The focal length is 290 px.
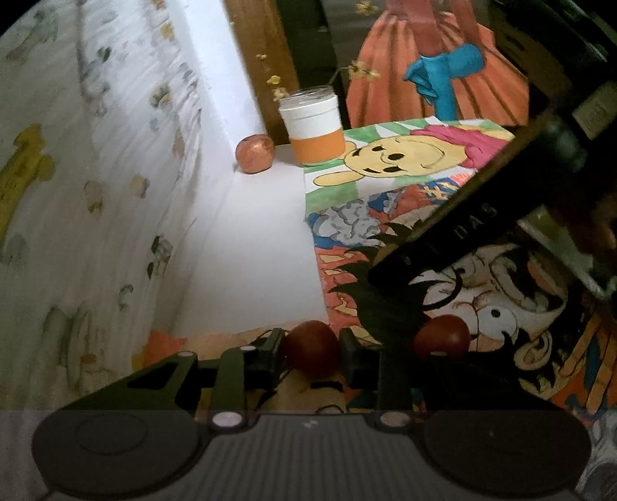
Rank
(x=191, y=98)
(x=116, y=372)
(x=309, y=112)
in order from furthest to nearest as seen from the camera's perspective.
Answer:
(x=309, y=112), (x=191, y=98), (x=116, y=372)

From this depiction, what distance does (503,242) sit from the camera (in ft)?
0.67

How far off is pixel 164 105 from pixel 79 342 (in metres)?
0.20

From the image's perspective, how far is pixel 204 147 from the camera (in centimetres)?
35.7

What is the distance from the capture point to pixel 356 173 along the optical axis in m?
0.35

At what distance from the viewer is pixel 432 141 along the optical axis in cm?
38.5

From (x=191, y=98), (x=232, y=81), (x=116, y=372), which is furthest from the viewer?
(x=232, y=81)

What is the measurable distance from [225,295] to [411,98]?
27.04 inches

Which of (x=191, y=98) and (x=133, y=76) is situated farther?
(x=191, y=98)

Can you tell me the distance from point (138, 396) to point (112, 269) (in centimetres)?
10.9

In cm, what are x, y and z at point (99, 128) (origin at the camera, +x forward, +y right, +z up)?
(14.0, -14.7, 9.7)

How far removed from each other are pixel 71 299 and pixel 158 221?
0.11 metres

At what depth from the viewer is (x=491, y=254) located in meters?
0.20

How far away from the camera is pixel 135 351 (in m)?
0.15

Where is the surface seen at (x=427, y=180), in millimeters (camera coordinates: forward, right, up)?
(294, 130, 98)

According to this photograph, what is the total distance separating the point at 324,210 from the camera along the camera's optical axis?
287 millimetres

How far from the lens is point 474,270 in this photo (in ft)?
0.63

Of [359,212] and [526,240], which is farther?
[359,212]

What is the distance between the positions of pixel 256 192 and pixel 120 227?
0.24 meters

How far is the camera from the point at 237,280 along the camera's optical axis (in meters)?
0.25

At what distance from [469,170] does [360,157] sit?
167 millimetres

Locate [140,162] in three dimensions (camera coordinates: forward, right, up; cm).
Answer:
(18.0, -13.0, 8.0)

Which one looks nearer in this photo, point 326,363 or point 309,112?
point 326,363
